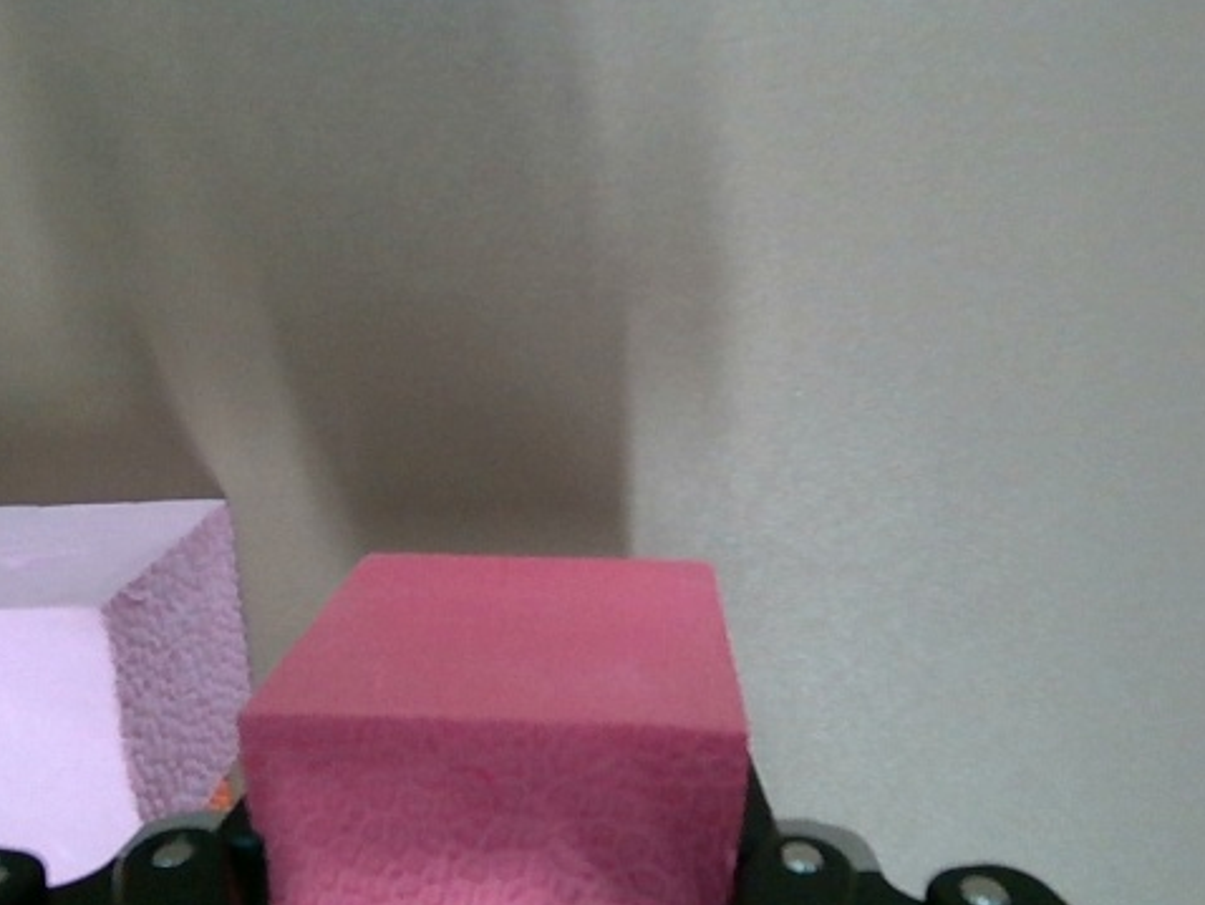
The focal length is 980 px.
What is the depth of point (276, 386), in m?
0.220
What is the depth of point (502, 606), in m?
0.146
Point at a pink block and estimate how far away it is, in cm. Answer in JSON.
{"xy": [500, 744], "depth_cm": 11.2}
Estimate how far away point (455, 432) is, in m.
0.221
